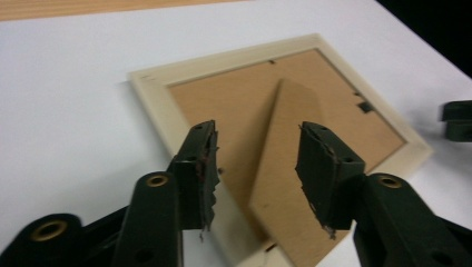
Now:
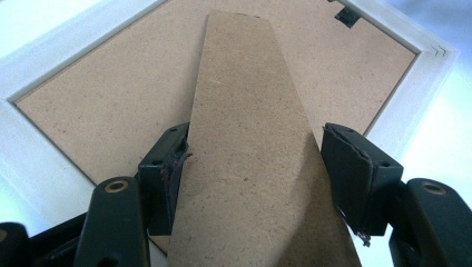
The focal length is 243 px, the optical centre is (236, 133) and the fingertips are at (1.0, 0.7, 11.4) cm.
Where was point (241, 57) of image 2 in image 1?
[298, 107]
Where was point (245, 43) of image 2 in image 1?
[302, 101]
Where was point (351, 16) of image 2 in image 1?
[367, 107]
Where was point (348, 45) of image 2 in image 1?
[362, 123]
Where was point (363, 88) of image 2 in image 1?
[366, 150]
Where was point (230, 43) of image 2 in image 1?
[293, 99]
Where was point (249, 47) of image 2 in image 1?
[304, 104]
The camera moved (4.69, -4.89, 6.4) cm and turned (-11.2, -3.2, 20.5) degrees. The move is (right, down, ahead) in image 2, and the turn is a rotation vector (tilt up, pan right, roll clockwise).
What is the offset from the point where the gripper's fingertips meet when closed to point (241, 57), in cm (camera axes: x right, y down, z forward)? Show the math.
In image 1: (298, 107)
Lens distortion: small
Without the rotation = (298, 107) rotated by (11.2, 3.2, -20.5) degrees = (293, 33)
Shift in x = 293 - 241 = 52 px
Pixels from centre = 293 - 236 = 57 px
Depth = (focal length * move right - pixels from centre * move ahead) / shift = (243 * 4.69 - 57 * 6.4) / 52 = (1139.67 - 364.8) / 52 = 774.87 / 52 = 14.9 cm
Right of the camera = (x - centre x) * depth / focal length = (241 - 236) * 14.9 / 243 = 0.3 cm
Down from the camera = (y - centre y) * depth / focal length = (57 - 133) * 14.9 / 243 = -4.7 cm
Offset = (right, down, depth) - fingertips = (0.3, -4.7, 14.9) - (1.0, 0.7, 11.4) = (-0.7, -5.4, 3.5) cm
Between the fingers? no
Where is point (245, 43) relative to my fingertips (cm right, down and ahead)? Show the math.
In image 1: (302, 101)
Lens distortion: small
Without the rotation = (302, 101) rotated by (11.2, 3.2, -20.5) degrees = (295, 25)
Shift in x = 295 - 245 = 50 px
Pixels from centre = 295 - 236 = 59 px
Depth = (focal length * move right - pixels from centre * move ahead) / shift = (243 * 4.69 - 59 * 6.4) / 50 = (1139.67 - 377.6) / 50 = 762.07 / 50 = 15.2 cm
Right of the camera = (x - centre x) * depth / focal length = (245 - 236) * 15.2 / 243 = 0.6 cm
Down from the camera = (y - centre y) * depth / focal length = (43 - 133) * 15.2 / 243 = -5.6 cm
Offset = (right, down, depth) - fingertips = (0.6, -5.6, 15.2) - (1.0, 0.7, 11.4) = (-0.4, -6.3, 3.8) cm
Between the fingers? no
